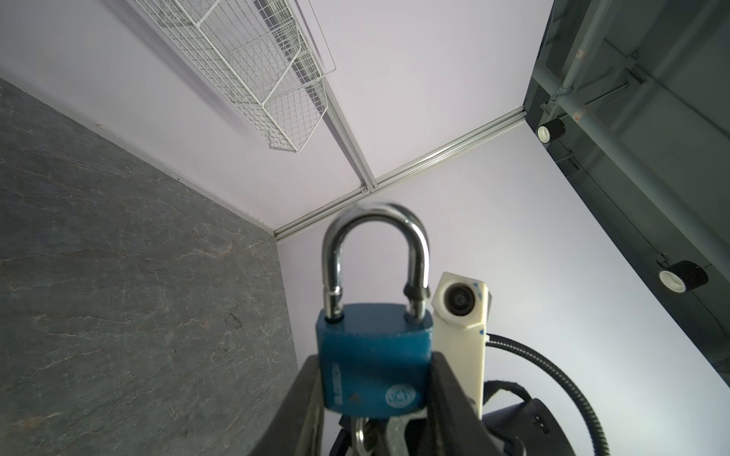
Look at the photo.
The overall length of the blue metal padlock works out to 3 in.
